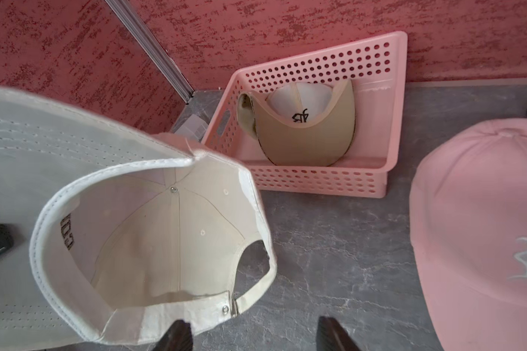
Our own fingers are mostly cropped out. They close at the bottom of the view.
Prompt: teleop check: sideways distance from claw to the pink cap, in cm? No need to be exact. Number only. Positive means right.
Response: 23

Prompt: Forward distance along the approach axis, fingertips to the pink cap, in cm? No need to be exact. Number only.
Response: 14

